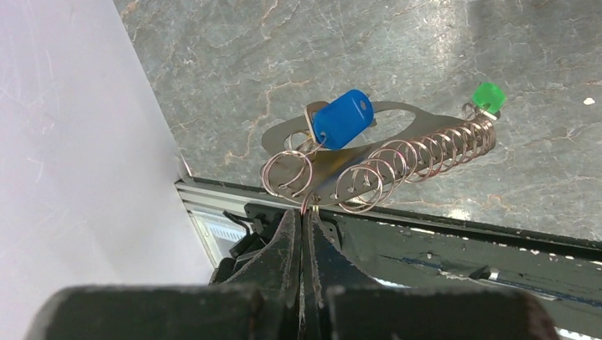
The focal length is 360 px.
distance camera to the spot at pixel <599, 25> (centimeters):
27.5
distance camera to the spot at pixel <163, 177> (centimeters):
77.6
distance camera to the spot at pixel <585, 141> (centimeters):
31.9
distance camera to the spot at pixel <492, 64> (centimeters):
33.0
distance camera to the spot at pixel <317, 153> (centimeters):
18.6
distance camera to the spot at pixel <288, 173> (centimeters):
17.3
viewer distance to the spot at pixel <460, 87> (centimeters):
35.7
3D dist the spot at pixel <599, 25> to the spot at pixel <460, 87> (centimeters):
11.3
